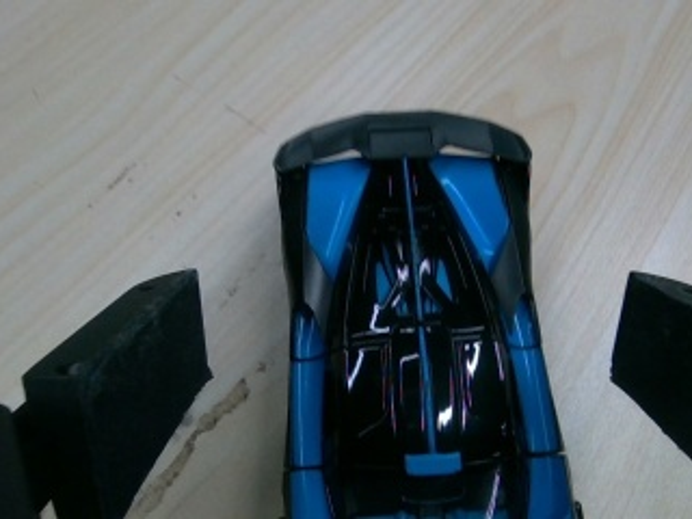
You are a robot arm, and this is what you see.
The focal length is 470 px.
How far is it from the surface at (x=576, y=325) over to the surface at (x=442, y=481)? ~0.068 m
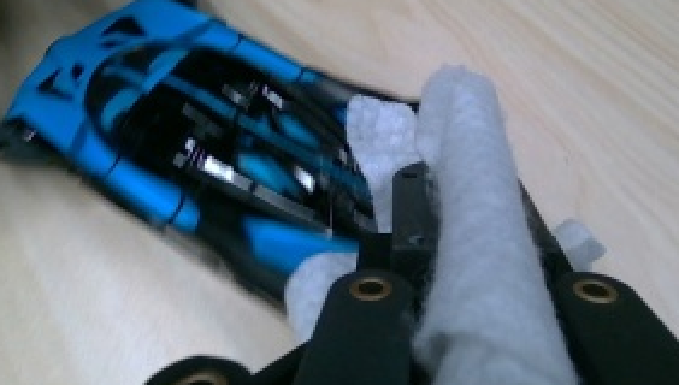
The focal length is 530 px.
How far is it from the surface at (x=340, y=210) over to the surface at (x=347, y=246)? ~0.010 m
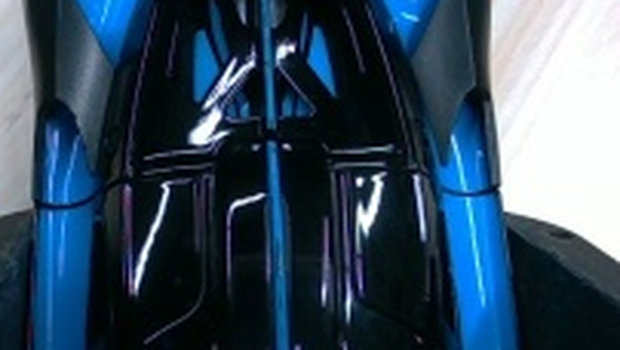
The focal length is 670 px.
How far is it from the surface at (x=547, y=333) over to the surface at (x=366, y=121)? ~0.032 m
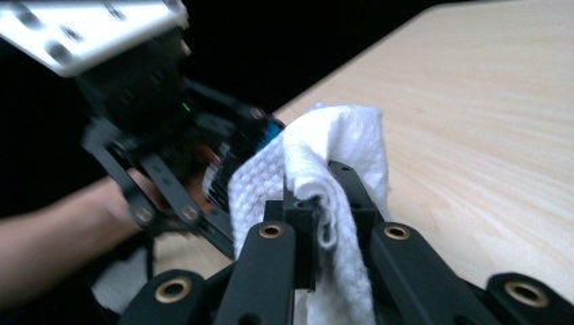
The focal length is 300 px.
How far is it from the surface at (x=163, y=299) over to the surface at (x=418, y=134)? ~0.292 m
